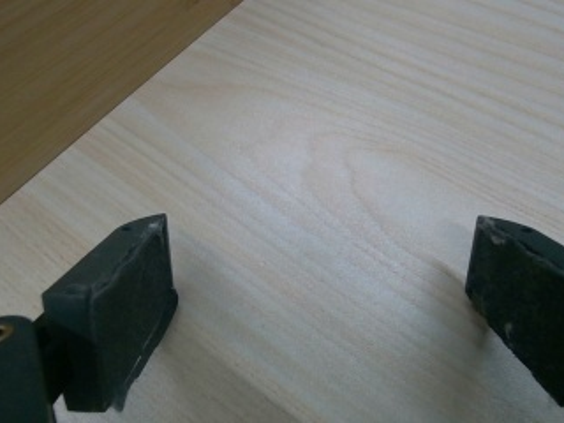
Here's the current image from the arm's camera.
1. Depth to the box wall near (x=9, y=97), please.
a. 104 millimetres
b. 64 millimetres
a
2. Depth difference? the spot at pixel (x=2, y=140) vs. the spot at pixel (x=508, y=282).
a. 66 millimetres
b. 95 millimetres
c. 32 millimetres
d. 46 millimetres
c
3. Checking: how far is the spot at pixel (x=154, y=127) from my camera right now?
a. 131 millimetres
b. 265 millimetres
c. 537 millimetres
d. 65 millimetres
a
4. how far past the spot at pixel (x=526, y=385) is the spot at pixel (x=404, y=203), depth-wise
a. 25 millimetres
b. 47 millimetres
a
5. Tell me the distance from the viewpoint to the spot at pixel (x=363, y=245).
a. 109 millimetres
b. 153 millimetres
a
